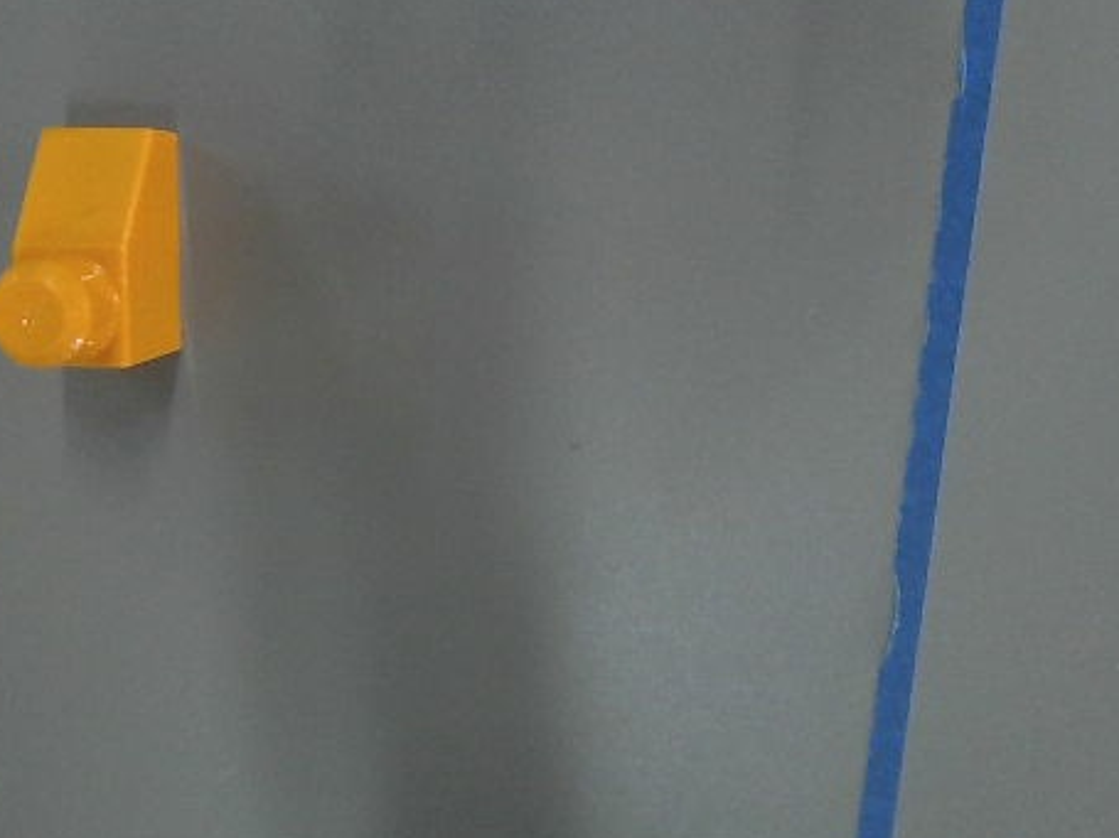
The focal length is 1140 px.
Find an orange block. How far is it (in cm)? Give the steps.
Position in the image: (84, 296)
Opposite edges: (13, 248), (178, 248)
Size in pixels = 178 − 13 = 165 px
Real size ≈ 4.4 cm
Depth = focal length × real size / size in pixels = 1140 × 4.4 / 165 = 30.4 cm
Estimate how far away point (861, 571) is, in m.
0.325
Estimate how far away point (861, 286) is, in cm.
31.6
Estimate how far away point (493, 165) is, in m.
0.320
